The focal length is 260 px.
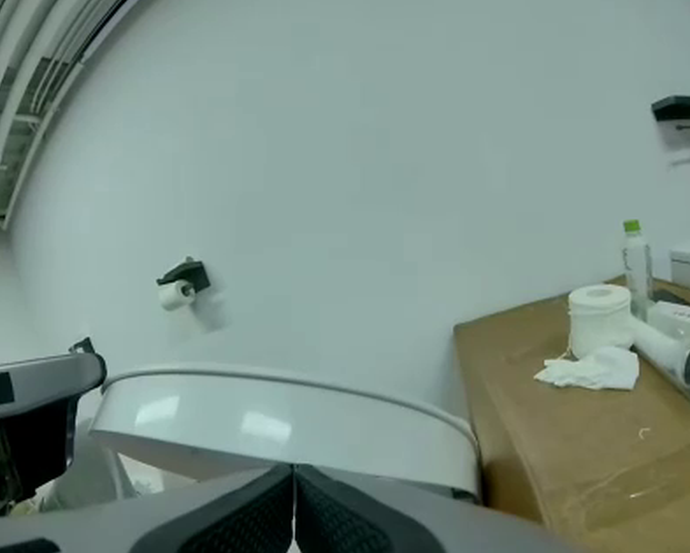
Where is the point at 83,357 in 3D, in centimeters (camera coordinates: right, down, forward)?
(-17.2, 4.6, 11.8)

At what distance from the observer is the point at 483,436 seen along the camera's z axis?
394mm

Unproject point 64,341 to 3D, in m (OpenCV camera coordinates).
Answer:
(-1.991, 0.366, 1.214)

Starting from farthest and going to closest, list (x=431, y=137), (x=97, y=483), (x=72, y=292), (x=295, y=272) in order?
(x=72, y=292) → (x=295, y=272) → (x=431, y=137) → (x=97, y=483)

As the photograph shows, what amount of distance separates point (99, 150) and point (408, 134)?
1354mm

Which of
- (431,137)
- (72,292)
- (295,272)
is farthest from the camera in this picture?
(72,292)

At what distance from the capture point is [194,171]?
0.827 metres

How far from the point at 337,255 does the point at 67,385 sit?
0.686 meters

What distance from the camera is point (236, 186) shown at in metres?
0.801

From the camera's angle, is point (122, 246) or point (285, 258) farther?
point (122, 246)

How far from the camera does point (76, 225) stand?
102.0cm

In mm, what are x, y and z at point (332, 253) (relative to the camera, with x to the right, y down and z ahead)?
(-34, -65, 763)

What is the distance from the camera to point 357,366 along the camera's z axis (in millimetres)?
781

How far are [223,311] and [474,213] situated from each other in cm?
83.1

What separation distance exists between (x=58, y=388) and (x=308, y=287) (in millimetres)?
697

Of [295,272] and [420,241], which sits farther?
[295,272]

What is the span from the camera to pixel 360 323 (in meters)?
0.766

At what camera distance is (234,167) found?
0.796 metres

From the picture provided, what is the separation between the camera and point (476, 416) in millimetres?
457

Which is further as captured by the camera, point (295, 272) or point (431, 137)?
point (295, 272)

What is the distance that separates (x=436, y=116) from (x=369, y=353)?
0.674m

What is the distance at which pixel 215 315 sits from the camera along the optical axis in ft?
2.873

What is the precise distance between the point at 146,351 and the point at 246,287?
2.282ft
